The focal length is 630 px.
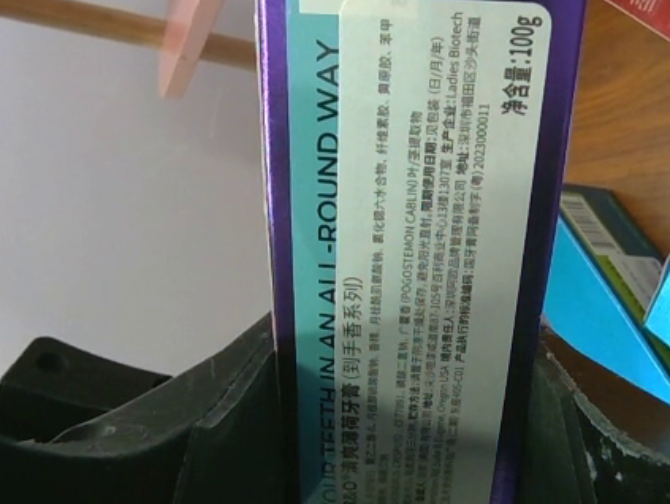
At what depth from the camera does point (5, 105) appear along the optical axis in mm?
701

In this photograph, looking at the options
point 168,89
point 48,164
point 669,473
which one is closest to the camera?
point 669,473

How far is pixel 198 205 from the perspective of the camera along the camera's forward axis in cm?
77.7

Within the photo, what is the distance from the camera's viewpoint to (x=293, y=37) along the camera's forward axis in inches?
3.50

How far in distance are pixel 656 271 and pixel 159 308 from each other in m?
0.613

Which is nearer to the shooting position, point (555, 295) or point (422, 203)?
point (422, 203)

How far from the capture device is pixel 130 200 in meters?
0.751

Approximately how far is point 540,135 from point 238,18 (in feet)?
2.490

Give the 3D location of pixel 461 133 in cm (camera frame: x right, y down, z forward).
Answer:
(1.9, -1.8, 9.1)

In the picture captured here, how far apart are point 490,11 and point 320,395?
69 millimetres

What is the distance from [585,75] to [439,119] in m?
0.292

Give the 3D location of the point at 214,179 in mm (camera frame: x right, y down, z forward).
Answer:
(-145, -89, 783)

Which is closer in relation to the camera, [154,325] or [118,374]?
[118,374]

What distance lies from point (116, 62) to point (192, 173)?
0.490 feet

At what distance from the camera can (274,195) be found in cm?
9.8

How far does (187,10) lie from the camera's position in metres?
0.468

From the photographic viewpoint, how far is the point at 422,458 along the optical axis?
0.378 ft

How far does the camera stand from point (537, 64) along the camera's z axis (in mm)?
86

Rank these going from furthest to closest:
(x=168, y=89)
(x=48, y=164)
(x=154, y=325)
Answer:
(x=154, y=325)
(x=48, y=164)
(x=168, y=89)

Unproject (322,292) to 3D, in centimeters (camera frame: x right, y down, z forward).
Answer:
(-0.2, 0.7, 10.3)

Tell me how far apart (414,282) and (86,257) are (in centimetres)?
70.0

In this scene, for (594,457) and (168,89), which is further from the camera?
(168,89)

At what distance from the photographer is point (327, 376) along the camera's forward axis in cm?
10.9
